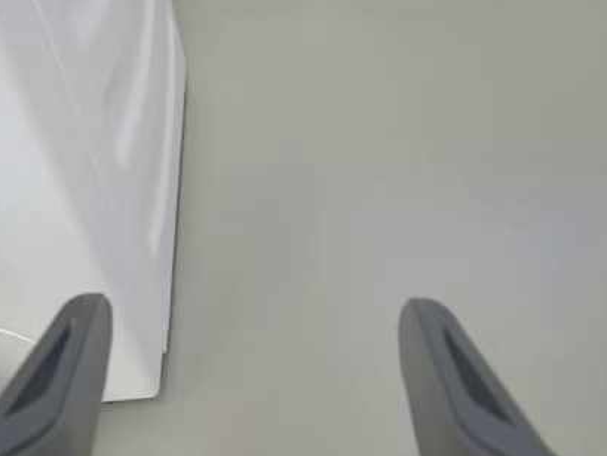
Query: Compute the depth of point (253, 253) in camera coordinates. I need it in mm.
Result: 625 millimetres.
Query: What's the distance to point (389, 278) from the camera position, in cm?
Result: 59.6 centimetres.
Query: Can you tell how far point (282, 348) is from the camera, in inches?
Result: 22.0 inches.
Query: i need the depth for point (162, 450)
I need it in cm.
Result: 51.2 centimetres.
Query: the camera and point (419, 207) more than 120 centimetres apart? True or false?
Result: False.
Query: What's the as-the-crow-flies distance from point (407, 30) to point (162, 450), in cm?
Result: 53.0 centimetres.
